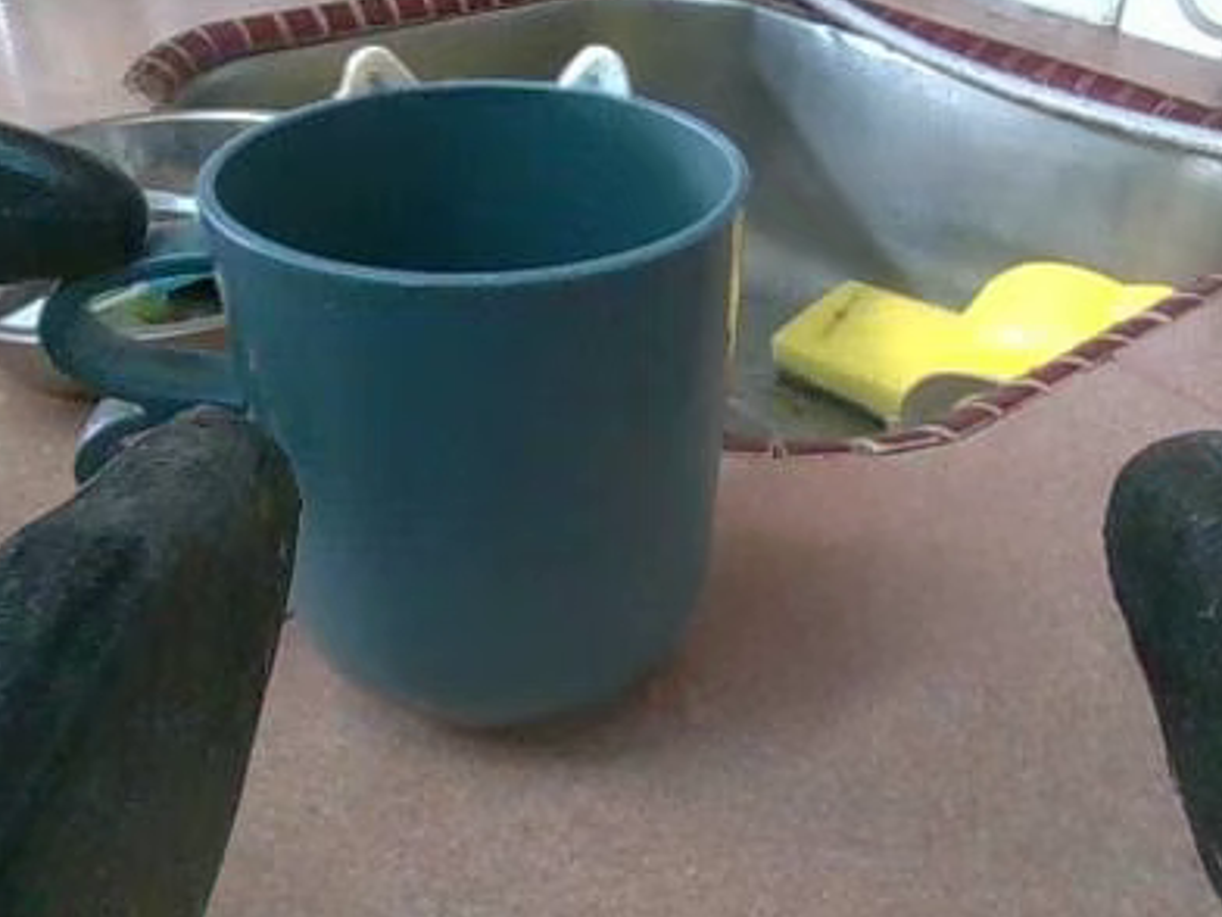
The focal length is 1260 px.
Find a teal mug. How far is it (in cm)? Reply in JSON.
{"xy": [447, 354], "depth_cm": 16.3}
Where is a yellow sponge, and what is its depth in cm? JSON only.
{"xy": [868, 347], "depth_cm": 59.4}
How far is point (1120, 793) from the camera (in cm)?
21.3
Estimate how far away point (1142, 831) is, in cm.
20.6
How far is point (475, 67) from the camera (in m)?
0.652
